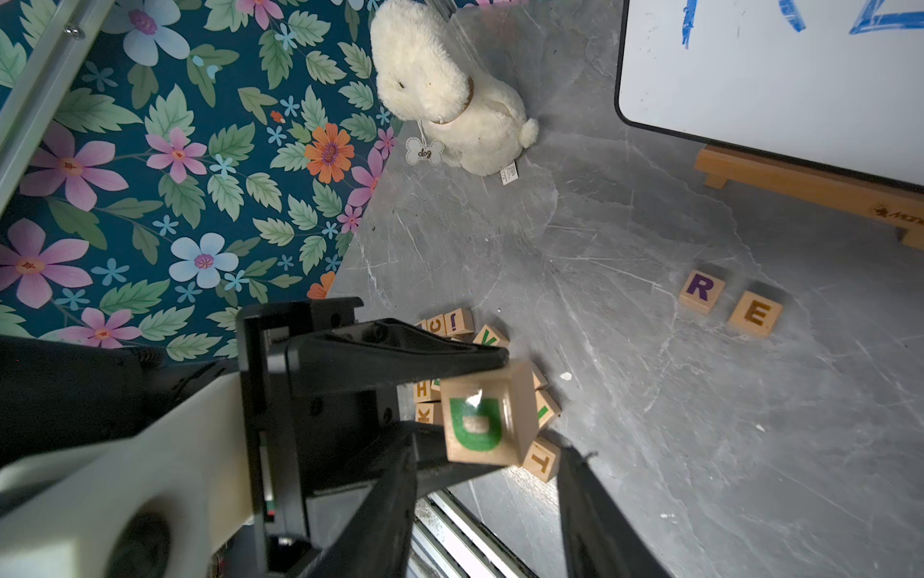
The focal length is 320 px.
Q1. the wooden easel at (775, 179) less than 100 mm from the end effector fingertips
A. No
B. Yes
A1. A

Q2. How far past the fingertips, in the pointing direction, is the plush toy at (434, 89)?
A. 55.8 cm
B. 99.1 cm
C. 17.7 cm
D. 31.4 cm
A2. D

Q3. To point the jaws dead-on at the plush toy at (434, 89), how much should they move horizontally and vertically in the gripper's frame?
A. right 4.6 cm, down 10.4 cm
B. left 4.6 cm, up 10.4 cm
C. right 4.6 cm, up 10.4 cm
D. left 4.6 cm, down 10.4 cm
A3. B

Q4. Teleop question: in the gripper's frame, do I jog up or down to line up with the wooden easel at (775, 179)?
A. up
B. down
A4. A

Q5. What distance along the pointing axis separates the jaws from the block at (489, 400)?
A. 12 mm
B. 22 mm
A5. B

